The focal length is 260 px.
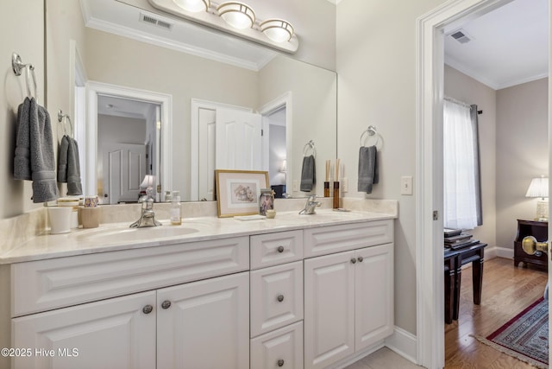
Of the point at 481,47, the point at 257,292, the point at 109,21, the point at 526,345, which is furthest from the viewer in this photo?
the point at 481,47

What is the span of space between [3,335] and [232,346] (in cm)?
76

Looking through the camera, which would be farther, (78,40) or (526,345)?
(526,345)

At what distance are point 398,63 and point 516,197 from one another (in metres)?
3.53

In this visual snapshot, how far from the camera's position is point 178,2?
5.25 ft

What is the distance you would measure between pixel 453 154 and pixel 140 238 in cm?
369

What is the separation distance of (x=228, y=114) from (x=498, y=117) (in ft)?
14.5

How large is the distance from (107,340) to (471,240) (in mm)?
2654

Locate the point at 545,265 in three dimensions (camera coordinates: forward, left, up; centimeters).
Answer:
(328, -335, -101)

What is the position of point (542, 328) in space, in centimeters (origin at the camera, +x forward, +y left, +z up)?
(202, -204, -110)

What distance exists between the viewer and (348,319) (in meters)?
1.54

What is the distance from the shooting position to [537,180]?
140 inches

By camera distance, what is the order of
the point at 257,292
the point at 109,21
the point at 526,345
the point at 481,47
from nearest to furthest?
the point at 257,292
the point at 109,21
the point at 526,345
the point at 481,47

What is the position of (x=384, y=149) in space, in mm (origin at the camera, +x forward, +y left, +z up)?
(1873, -769, 245)

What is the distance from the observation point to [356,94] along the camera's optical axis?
2098 mm

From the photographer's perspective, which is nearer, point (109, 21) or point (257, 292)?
point (257, 292)

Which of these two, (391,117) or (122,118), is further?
(391,117)

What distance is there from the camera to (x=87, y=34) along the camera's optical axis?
141 cm

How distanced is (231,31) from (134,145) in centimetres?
101

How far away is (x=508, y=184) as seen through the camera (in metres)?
3.94

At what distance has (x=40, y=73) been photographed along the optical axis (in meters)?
1.15

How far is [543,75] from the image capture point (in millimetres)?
3650

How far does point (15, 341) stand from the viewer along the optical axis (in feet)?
2.54
